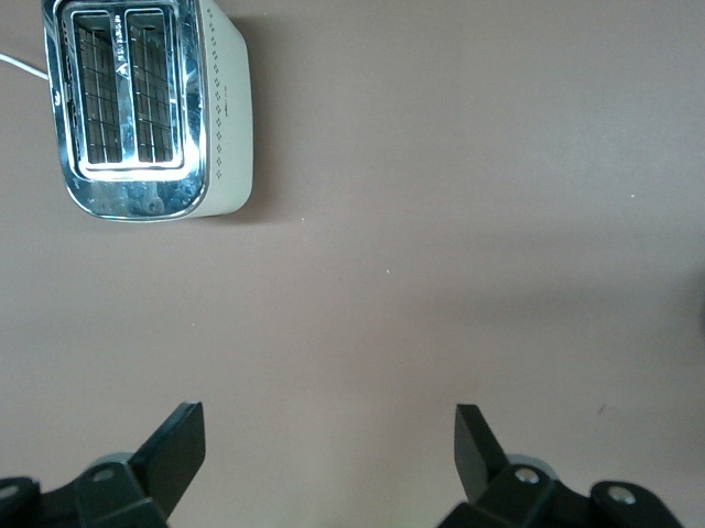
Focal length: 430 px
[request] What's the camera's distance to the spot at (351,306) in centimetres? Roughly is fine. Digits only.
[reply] 61
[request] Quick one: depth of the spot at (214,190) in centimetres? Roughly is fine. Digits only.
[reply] 45
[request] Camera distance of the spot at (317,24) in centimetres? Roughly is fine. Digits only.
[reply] 55
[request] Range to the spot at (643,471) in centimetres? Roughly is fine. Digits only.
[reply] 63
